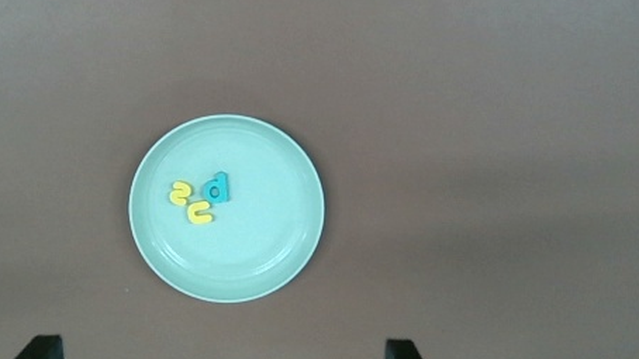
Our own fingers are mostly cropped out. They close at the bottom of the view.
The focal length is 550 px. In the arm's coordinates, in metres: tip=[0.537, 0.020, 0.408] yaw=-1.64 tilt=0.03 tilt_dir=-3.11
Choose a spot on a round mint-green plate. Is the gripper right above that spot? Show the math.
Round mint-green plate: at (256, 242)
Going straight down, the gripper lands at: (249, 154)
Gap right in the picture ≈ 0.006 m
Gap up in the picture ≈ -0.096 m
Picture right, in the arm's axes = (cos(yaw), sin(yaw)) = (cos(-1.64), sin(-1.64)) = (-0.069, -0.998)
Picture up, in the arm's axes = (-sin(yaw), cos(yaw)) = (0.998, -0.069)
Move = gap right × picture right + gap up × picture up = 0.006 × (-0.069, -0.998) + (-0.096) × (0.998, -0.069) = (-0.096, 0.001) m
Goal = tip + move = (0.537, 0.020) + (-0.096, 0.001) = (0.441, 0.021) m
Distance to move = √((-0.096)² + 0.001²) = 0.096 m
Lined up (within 0.02 m)? 0.096 ≥ 0.02, so no
